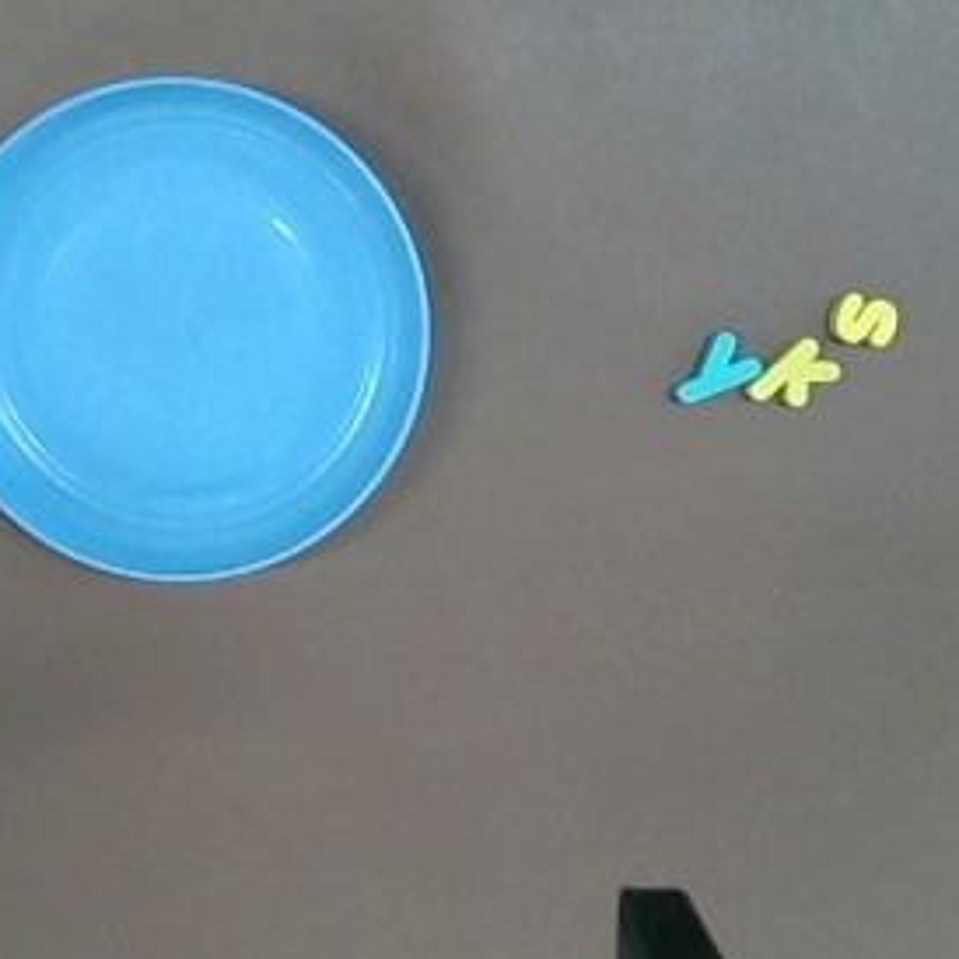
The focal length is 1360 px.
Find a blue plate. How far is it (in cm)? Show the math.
Pixel: (176, 302)
Opposite edges: (176, 78), (176, 579)
Size in the image = 579 - 78 = 501 px
Actual size ≈ 19.7 cm
Depth = focal length * actual size / size in the image = 1360 * 19.7 / 501 = 53.5 cm
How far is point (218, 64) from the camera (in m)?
0.53
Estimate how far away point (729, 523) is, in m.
0.56
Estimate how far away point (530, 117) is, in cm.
53.7
